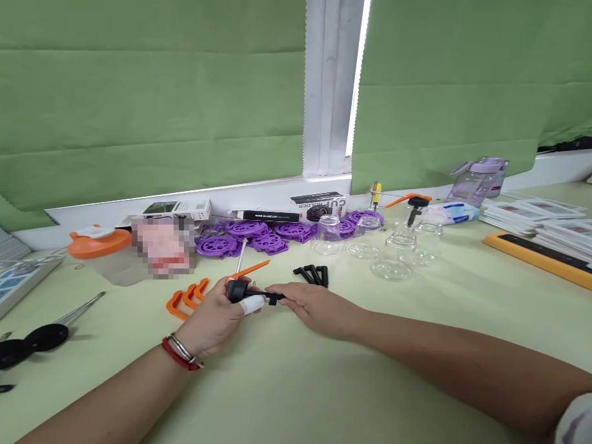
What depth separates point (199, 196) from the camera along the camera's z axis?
54.2 centimetres

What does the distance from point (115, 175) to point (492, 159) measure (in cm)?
98.4

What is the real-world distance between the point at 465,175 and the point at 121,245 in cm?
92.2

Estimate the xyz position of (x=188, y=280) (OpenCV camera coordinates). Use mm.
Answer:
(-221, 159, 409)

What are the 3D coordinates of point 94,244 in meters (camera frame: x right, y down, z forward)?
(-0.349, 0.053, 0.334)

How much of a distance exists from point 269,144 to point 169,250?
1.360ft

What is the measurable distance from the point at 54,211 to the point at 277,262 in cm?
58.6

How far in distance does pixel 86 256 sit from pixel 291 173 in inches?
20.34

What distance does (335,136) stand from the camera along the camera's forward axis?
61.4 centimetres

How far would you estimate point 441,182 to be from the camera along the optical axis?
74.5 cm

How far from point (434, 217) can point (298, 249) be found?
1.260ft

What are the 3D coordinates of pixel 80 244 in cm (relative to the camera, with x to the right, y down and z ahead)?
(-37.0, 5.2, 33.0)

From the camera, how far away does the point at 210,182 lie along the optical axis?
54.3 centimetres

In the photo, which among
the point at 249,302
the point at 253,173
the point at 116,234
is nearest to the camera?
the point at 249,302

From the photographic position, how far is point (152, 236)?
0.410 m

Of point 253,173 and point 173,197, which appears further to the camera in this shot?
point 253,173

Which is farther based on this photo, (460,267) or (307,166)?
(307,166)

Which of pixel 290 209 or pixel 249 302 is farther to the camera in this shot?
pixel 290 209

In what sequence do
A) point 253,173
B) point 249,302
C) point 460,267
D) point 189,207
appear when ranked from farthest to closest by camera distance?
point 253,173, point 189,207, point 460,267, point 249,302

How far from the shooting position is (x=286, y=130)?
517mm

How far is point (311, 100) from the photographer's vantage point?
532mm

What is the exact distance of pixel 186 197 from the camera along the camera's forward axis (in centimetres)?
52.6

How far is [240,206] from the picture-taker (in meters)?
0.604
